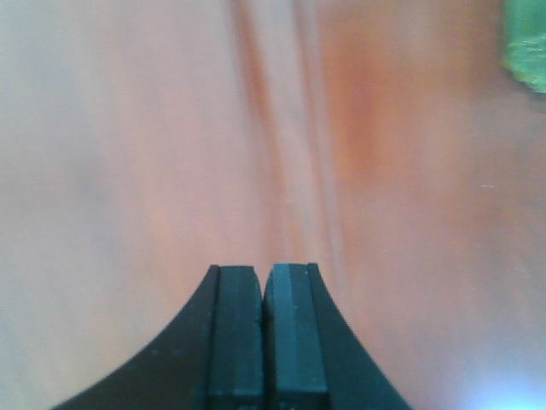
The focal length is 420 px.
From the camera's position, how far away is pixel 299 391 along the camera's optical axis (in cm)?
6.4

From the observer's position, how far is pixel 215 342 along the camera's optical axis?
0.07 meters

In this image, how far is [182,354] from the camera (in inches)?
2.74

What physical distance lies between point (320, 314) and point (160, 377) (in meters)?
0.03

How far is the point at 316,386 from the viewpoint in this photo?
0.07 meters

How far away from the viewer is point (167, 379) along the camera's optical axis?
64mm

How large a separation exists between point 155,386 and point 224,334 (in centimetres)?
1.7

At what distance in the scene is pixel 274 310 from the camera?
0.08m

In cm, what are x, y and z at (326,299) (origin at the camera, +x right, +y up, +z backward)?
(1.3, -2.4, -9.0)

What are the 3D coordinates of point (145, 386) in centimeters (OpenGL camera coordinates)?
(-1.8, -3.0, -6.4)

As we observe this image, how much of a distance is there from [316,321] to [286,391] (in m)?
0.02

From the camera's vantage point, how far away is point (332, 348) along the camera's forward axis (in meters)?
0.07

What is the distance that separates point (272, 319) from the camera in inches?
3.20

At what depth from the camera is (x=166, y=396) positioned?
6.1cm

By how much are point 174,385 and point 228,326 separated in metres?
0.02

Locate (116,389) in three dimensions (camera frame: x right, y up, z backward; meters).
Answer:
(-0.023, -0.031, -0.065)
